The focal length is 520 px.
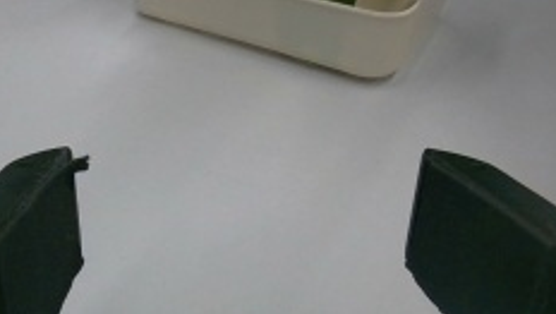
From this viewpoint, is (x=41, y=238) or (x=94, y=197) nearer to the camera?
(x=41, y=238)

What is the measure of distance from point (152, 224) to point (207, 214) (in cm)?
2.8

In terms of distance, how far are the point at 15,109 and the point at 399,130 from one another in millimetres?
239

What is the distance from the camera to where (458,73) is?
37.8 centimetres

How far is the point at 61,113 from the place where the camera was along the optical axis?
31.9cm

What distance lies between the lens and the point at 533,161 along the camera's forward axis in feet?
1.024

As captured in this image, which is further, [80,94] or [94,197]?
[80,94]

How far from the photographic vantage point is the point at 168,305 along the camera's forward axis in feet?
0.723

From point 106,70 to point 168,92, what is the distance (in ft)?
0.173

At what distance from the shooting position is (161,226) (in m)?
0.255

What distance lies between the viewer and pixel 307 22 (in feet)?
1.133

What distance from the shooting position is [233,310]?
221 millimetres

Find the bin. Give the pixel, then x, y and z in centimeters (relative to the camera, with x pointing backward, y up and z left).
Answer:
(305, 22), at (-34.7, 8.5, -1.6)

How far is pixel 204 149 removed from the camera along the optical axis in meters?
0.301

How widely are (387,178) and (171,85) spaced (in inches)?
6.04

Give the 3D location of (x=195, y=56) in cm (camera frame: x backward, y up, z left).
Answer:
(-37.6, 7.1, 6.0)

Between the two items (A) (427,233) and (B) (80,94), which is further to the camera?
(B) (80,94)

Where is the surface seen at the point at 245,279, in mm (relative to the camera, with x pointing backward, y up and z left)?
(-234, -56, 15)
